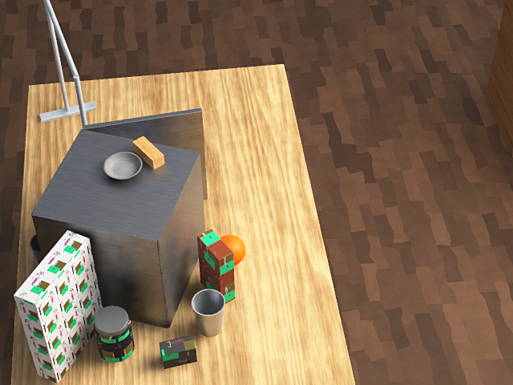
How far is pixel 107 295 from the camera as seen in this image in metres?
2.25

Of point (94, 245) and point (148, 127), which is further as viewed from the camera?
point (148, 127)

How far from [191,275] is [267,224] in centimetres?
24.8

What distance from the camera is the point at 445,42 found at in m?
4.34

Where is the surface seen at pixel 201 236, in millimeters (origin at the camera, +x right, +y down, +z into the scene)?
(-126, 100, 2252)

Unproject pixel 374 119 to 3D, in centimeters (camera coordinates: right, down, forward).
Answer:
(48.0, -29.8, 399.6)

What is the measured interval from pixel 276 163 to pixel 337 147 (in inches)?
49.69

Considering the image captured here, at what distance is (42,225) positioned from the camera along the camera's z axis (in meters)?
2.13

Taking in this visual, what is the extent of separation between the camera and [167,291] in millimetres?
2207

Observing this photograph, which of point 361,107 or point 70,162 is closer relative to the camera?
point 70,162

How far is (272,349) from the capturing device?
2.24 meters

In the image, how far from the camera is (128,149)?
2251 millimetres

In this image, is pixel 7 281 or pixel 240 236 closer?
pixel 240 236

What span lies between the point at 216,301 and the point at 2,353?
4.107 ft

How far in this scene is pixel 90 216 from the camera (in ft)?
6.92

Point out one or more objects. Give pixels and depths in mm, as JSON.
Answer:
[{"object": "box", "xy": [60, 305], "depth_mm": 2071}]

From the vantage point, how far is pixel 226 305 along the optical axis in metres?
2.33

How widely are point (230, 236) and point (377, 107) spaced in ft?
5.93
